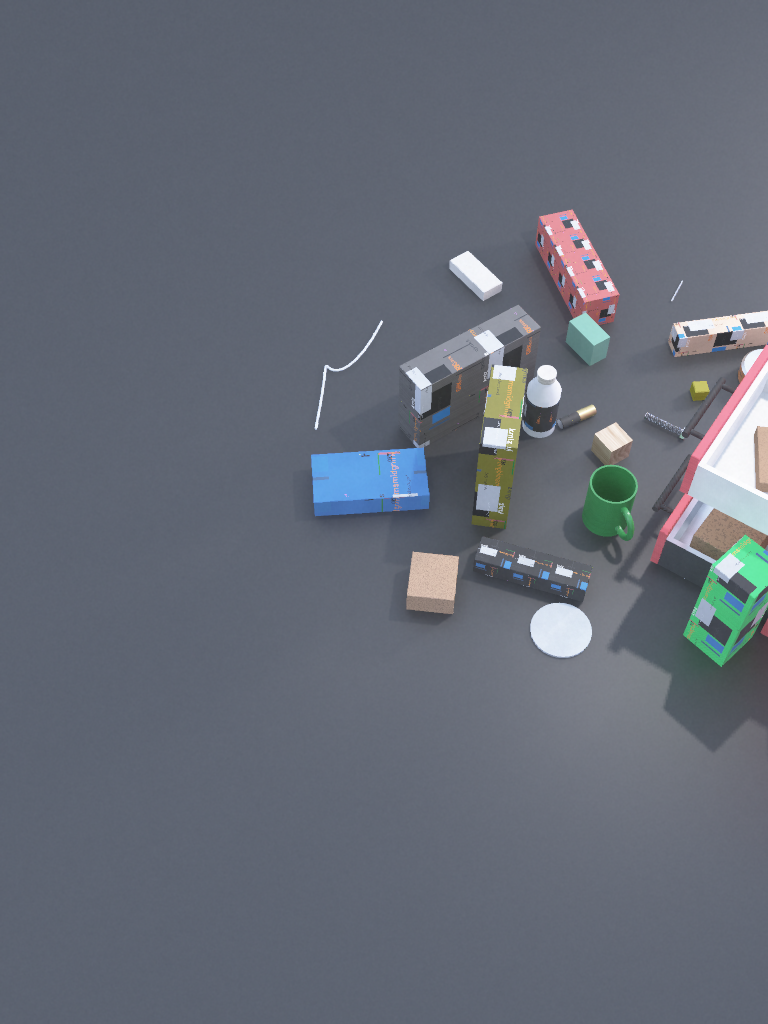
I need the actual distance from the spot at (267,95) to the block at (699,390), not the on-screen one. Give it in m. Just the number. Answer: 1.10
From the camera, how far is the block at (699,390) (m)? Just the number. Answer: 2.05
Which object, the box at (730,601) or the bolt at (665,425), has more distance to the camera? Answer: bolt
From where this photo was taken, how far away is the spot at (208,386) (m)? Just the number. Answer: 2.09
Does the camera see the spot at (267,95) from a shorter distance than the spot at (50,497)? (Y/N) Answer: N
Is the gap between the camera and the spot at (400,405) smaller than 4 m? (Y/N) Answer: Y
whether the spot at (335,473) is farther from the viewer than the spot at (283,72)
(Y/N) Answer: N
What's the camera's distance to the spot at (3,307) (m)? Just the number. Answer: 2.19
